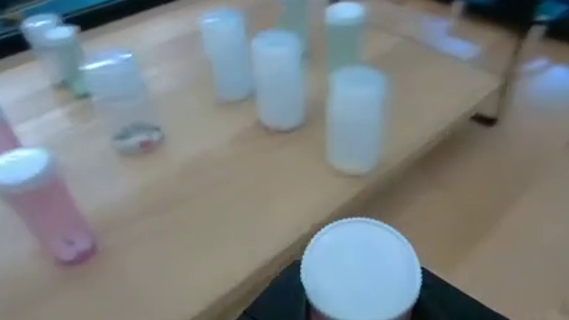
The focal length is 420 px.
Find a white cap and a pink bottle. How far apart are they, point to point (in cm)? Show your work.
White cap: at (360, 265), depth: about 9.3 cm
Pink bottle: at (21, 175), depth: about 18.3 cm
Difference across the image: about 14.1 cm
Depth difference = 18.3 - 9.3 = 9.0 cm
Distance = sqrt(difference across the image^2 + depth difference^2) = sqrt(14.1^2 + 9.0^2) = 16.7 cm
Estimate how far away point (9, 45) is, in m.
0.478
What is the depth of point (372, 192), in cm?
27.3
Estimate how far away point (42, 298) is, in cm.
20.9
